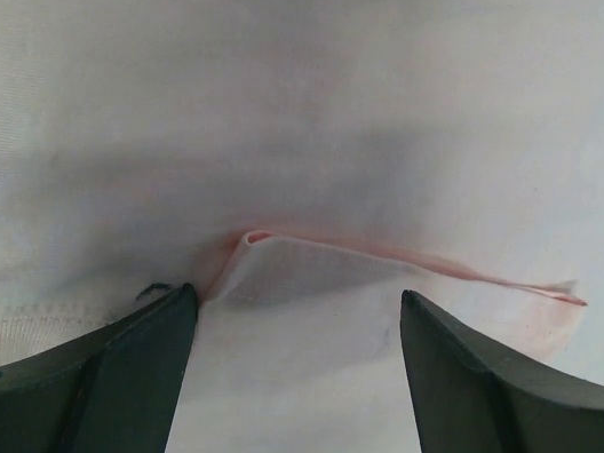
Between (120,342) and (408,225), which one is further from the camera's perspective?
(408,225)

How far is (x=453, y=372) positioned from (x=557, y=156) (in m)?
0.124

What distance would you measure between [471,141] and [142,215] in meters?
0.114

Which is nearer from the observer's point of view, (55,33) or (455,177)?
(55,33)

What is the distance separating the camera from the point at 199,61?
11.9 cm

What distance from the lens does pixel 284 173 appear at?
14.1 centimetres

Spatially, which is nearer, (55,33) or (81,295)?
(55,33)

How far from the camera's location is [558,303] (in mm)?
220

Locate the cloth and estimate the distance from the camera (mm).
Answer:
[315, 118], 136 mm

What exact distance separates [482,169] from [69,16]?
0.138m

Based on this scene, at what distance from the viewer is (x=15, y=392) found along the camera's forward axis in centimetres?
6.3

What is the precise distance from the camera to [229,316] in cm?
15.9

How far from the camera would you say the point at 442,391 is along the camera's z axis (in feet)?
0.322

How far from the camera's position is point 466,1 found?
136 millimetres

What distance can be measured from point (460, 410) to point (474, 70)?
4.33 inches

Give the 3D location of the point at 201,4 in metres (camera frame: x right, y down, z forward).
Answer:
(-0.025, -0.055, 0.113)

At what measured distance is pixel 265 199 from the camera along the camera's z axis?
5.63 inches

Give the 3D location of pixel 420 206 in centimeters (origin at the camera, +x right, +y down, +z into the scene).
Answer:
(4.4, -0.7, 16.4)
